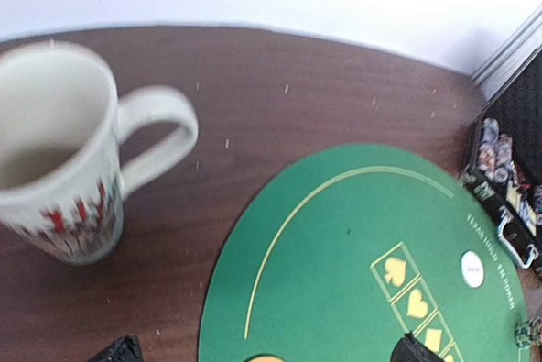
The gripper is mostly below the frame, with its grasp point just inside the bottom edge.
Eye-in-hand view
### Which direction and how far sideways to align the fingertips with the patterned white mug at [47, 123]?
Left 14.0 centimeters

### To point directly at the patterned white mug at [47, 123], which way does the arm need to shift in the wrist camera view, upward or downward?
Up

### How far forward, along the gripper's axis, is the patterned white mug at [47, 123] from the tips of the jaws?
~9.8 centimeters

